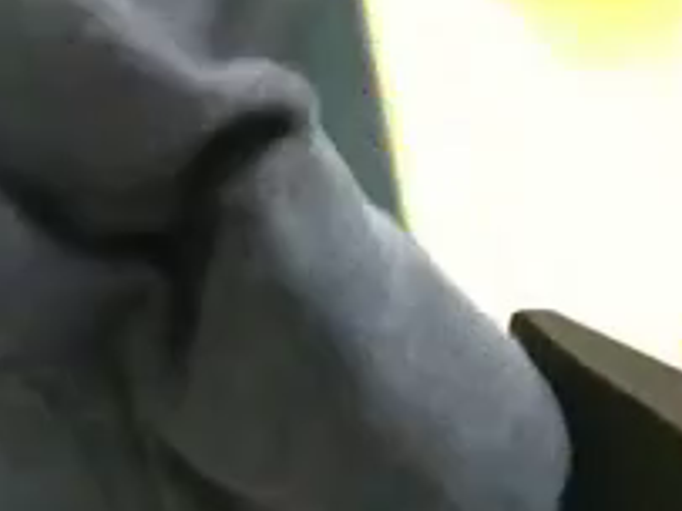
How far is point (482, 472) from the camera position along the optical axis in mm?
88

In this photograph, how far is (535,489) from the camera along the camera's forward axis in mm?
91

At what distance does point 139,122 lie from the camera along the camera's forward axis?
3.31 inches

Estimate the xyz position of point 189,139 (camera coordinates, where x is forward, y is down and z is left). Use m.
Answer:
(0.085, -0.009, 0.012)

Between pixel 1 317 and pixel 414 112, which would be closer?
pixel 1 317

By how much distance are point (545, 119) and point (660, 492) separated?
1.298ft

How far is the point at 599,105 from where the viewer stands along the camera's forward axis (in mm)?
501

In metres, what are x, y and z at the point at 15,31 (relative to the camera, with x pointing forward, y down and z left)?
(0.081, -0.017, 0.025)

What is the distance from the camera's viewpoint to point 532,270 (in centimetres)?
46.7

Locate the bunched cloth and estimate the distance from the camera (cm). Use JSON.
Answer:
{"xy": [85, 166], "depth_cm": 8.6}

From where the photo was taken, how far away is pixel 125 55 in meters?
0.082

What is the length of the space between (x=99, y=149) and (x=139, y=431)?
0.081 feet

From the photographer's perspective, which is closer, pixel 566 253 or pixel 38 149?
pixel 38 149

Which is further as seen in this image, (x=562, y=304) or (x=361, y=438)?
(x=562, y=304)

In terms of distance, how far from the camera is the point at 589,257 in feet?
1.643

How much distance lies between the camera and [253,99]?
8.6cm

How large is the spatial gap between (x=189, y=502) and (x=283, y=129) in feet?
0.108
